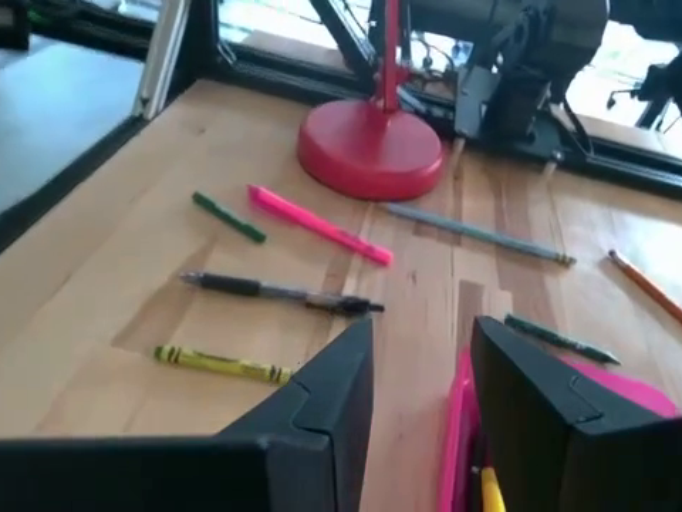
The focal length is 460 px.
- Considering only the image's vertical axis, to reach the yellow crayon at (219, 364), which way does the green crayon at (229, 218) need to move?
- down
- Toward which side of the photo does the black pen at (276, 290) have to be moved to sit in line with the gripper?
- right
- Which way do you shift the gripper sideways to widen the gap between it and the green crayon at (229, 218)?
- right
- fingertips to the right of the yellow crayon at (219, 364)?
- yes
- Hey, the gripper's getting a bit close to the pink pen at (318, 225) — which way should it scoot sideways to back off?
- right
- To get to the yellow crayon at (219, 364), does the pink pen at (318, 225) need to travel up or down in the frame?
- down
